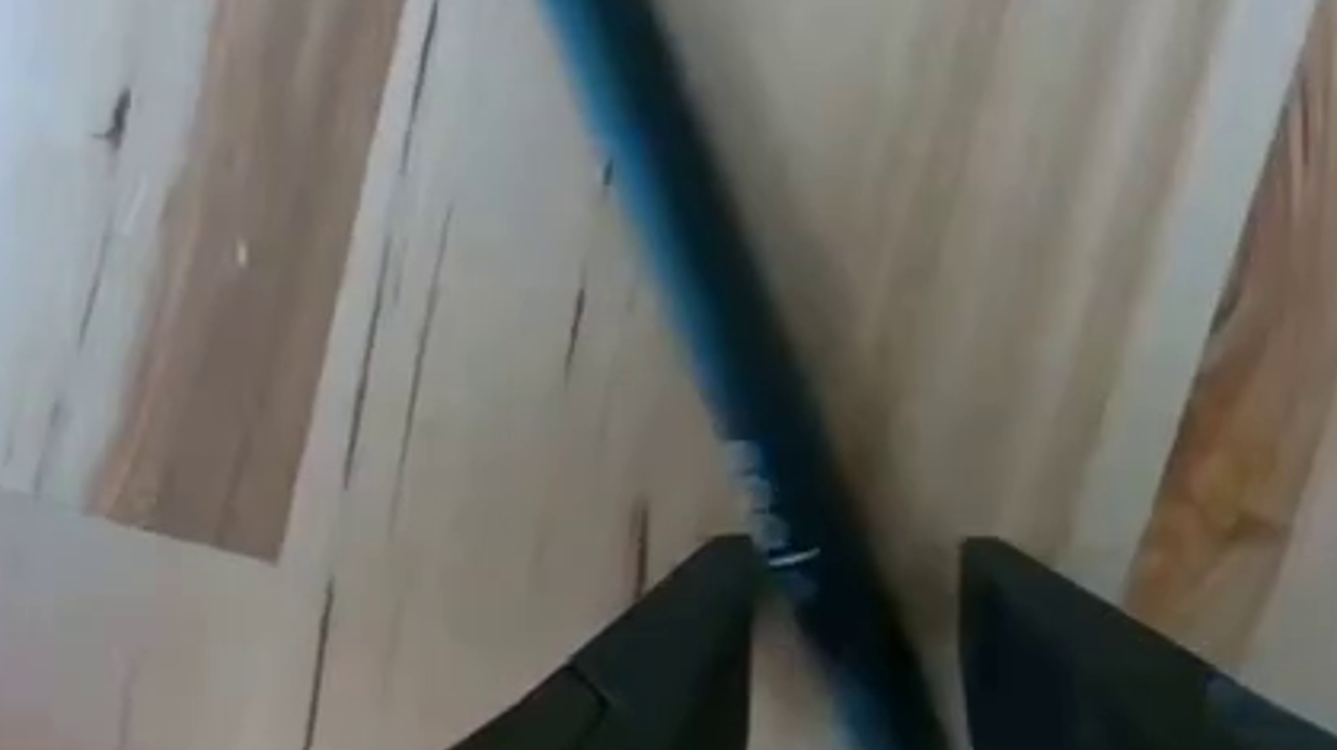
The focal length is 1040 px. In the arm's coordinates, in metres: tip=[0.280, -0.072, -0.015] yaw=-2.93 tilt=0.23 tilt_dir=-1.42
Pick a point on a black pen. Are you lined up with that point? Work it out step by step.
Black pen: at (674, 244)
Going straight down, the gripper lands at: (871, 590)
Gap right in the image ≈ -0.021 m
Gap up in the image ≈ 0.036 m
Image right, in the arm's axes = (cos(yaw), sin(yaw)) = (cos(-2.93), sin(-2.93)) = (-0.978, -0.210)
Image up, in the arm's axes = (-sin(yaw), cos(yaw)) = (0.210, -0.978)
Move = gap right · image right + gap up · image up = -0.021 · (-0.978, -0.210) + 0.036 · (0.210, -0.978) = (0.028, -0.031) m
New position = tip + move = (0.280, -0.072) + (0.028, -0.031) = (0.308, -0.103) m
Length of the move = √(0.028² + (-0.031)²) = 0.042 m
Lined up (within 0.02 m)? 0.042 ≥ 0.02, so no
